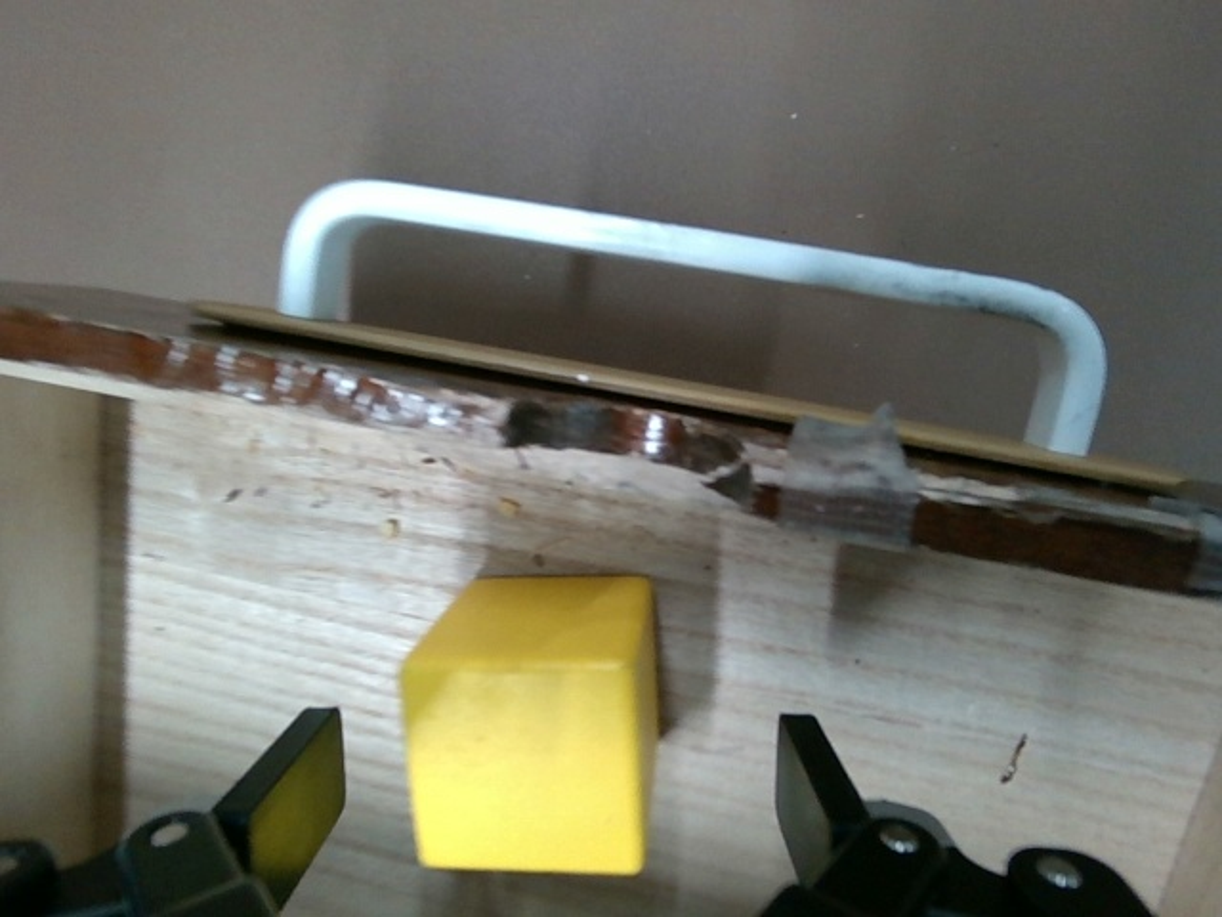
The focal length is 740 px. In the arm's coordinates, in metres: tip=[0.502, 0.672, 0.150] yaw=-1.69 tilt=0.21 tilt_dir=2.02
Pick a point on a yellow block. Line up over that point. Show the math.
Yellow block: at (527, 686)
Where the gripper would land: (567, 730)
Gap right in the image ~ -0.005 m
Gap up in the image ~ 0.019 m
Image right, in the arm's axes = (cos(yaw), sin(yaw)) = (cos(-1.69), sin(-1.69)) = (-0.119, -0.993)
Image up, in the arm's axes = (-sin(yaw), cos(yaw)) = (0.993, -0.119)
Move = gap right * image right + gap up * image up = -0.005 * (-0.119, -0.993) + 0.019 * (0.993, -0.119) = (0.019, 0.003) m
Goal = tip + move = (0.502, 0.672) + (0.019, 0.003) = (0.521, 0.675) m
Distance to move = sqrt(0.019**2 + 0.003**2) = 0.019 m
Lined up before moving (within 0.02 m)? 0.019 < 0.02, so yes
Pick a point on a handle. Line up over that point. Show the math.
Handle: at (325, 230)
Where the gripper would land: (567, 730)
Gap right in the image ~ -0.050 m
Gap up in the image ~ 0.108 m
Image right, in the arm's axes = (cos(yaw), sin(yaw)) = (cos(-1.69), sin(-1.69)) = (-0.119, -0.993)
Image up, in the arm's axes = (-sin(yaw), cos(yaw)) = (0.993, -0.119)
Move = gap right * image right + gap up * image up = -0.050 * (-0.119, -0.993) + 0.108 * (0.993, -0.119) = (0.113, 0.037) m
Goal = tip + move = (0.502, 0.672) + (0.113, 0.037) = (0.615, 0.709) m
Distance to move = sqrt(0.113**2 + 0.037**2) = 0.119 m
Lined up before moving (within 0.02 m)? 0.119 >= 0.02, so no
